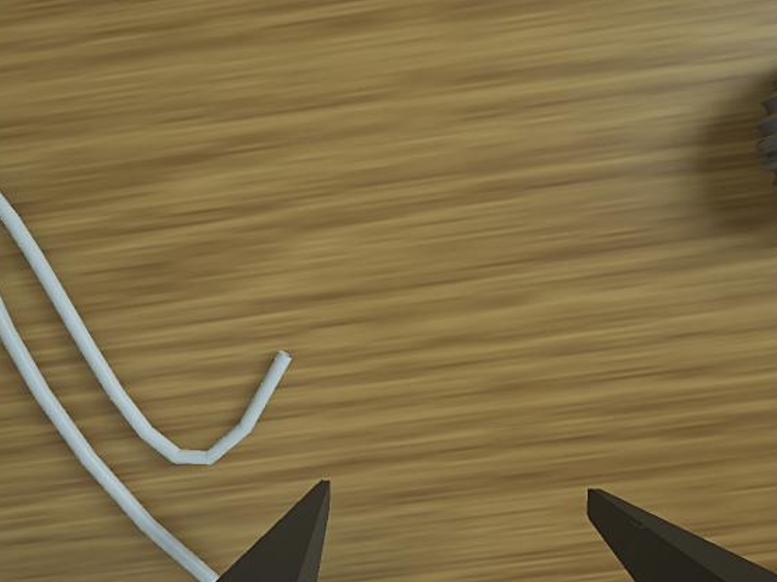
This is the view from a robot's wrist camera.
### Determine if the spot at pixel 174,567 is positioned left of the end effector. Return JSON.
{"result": true}

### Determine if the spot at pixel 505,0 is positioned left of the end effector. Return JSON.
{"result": false}

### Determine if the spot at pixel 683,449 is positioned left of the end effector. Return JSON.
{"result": false}

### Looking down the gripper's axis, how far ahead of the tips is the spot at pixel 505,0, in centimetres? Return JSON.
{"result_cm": 2.3}

